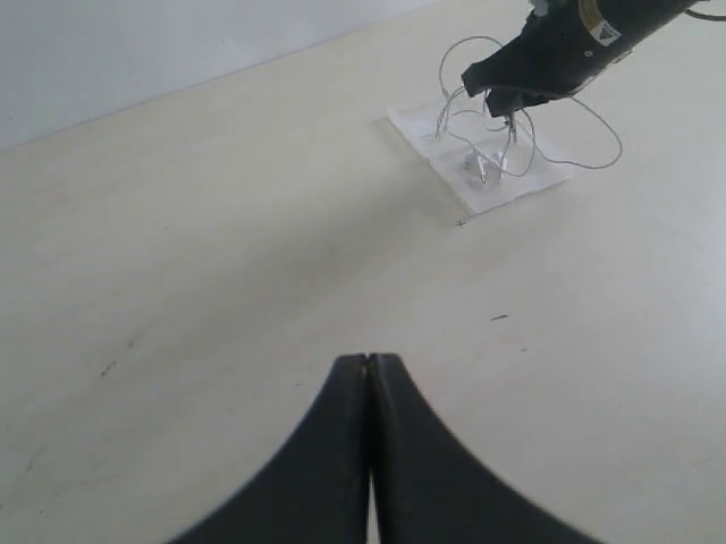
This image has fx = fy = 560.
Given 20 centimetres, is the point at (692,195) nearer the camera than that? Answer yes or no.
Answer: No.
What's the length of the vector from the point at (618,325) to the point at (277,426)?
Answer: My estimate is 26.5 centimetres.
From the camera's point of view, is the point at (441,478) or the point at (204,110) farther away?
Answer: The point at (204,110) is deeper.
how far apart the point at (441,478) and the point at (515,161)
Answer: About 52.9 centimetres, straight-line.
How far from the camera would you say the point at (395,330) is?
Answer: It's about 43.9 centimetres away.
